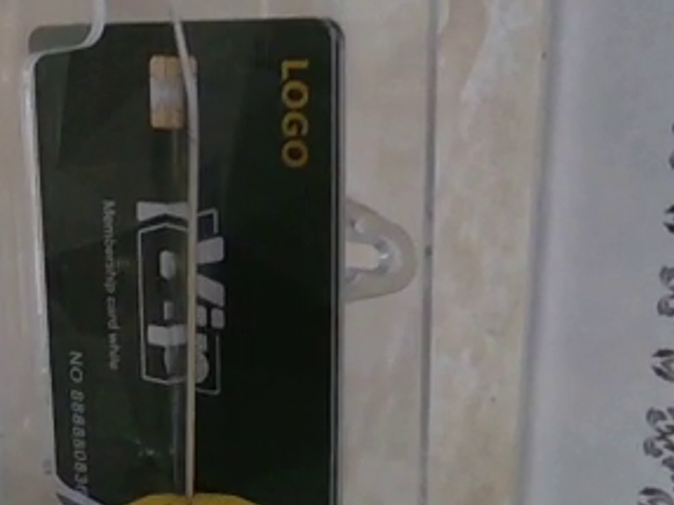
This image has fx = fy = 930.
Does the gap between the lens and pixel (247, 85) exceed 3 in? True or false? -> true
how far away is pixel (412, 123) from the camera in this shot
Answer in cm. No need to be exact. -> 31 cm
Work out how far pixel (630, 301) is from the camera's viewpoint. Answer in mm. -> 406 mm
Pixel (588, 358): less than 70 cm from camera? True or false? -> true
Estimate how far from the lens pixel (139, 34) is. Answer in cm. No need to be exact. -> 13 cm
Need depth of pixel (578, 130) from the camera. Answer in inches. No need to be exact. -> 16 in
